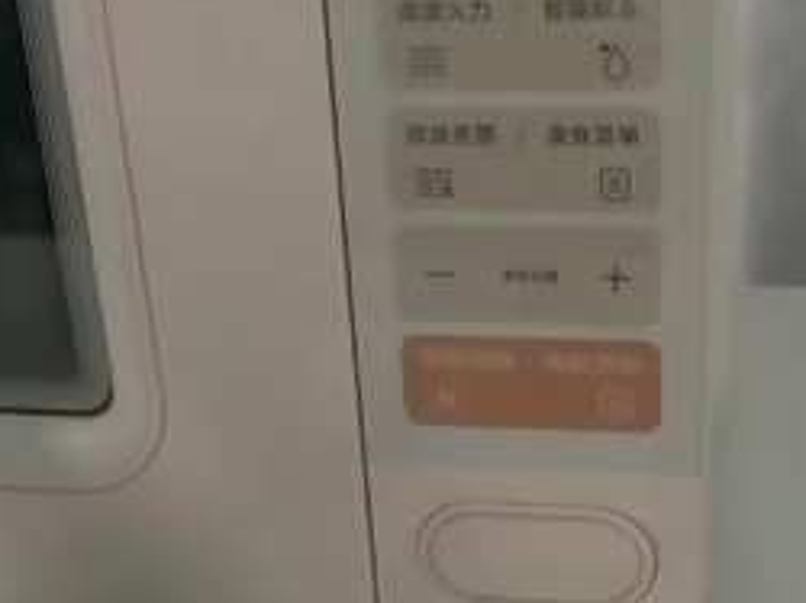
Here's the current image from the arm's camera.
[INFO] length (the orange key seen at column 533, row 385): 58 mm
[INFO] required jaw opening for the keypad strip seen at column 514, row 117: 22 mm
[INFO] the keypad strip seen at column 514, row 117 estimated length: 57 mm
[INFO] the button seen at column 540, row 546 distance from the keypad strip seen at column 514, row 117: 107 mm
